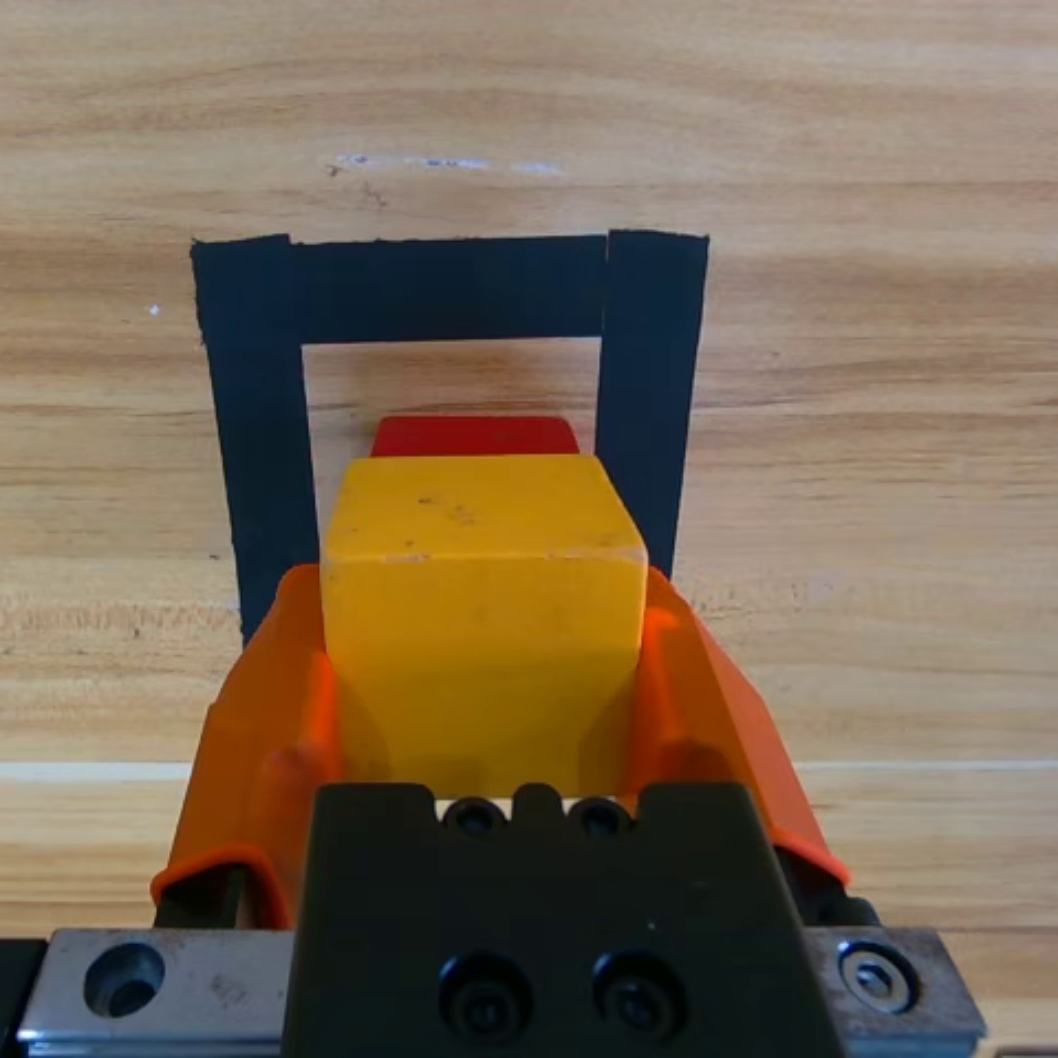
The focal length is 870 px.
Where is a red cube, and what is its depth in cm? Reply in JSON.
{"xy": [477, 435], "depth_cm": 17.6}
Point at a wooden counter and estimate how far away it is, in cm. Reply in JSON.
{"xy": [900, 439], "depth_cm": 18.6}
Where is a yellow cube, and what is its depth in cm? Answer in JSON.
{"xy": [486, 609], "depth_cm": 11.4}
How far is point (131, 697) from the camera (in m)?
0.218
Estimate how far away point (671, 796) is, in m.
0.082
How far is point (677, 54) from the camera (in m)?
0.155
